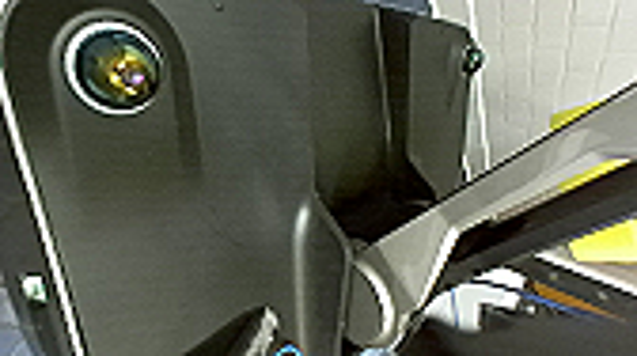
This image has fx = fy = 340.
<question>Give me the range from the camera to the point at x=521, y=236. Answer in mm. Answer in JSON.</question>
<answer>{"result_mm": 305}</answer>
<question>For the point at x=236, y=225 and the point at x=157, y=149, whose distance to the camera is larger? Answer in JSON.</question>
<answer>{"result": "point at x=236, y=225"}</answer>
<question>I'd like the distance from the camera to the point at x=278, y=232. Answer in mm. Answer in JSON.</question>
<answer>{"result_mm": 323}</answer>
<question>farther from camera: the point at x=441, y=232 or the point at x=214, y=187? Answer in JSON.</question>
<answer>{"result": "point at x=441, y=232"}</answer>
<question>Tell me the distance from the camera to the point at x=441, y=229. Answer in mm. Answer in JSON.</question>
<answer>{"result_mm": 318}</answer>
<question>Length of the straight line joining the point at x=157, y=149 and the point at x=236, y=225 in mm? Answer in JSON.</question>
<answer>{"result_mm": 90}</answer>
